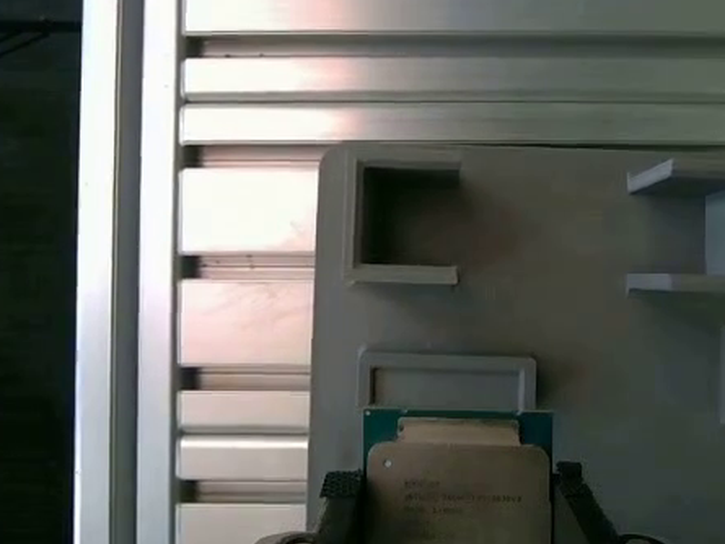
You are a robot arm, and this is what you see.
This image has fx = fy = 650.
Depth-wise, the shallow rectangular pocket located at (448, 383) or the cpu located at (456, 518): which comes first? Reply in plain English. -> Out of the shallow rectangular pocket located at (448, 383) and the cpu located at (456, 518), closest to the camera is the cpu.
Measure how far the shallow rectangular pocket located at (448, 383) and the cpu located at (456, 518) are from each other. Measure in cm. Reply in plain English. -> A straight line from the shallow rectangular pocket located at (448, 383) to the cpu located at (456, 518) would be 6.6 cm long.
what depth is the grey holder located at (632, 334) at
Measure in cm. Reply in plain English. -> From the lens, the grey holder located at (632, 334) is about 21.6 cm away.
I'd like the distance from the camera to the surface at (497, 209). Measure in cm. Reply in plain English. -> Along the camera's viewing axis, the surface at (497, 209) is 22.0 cm out.
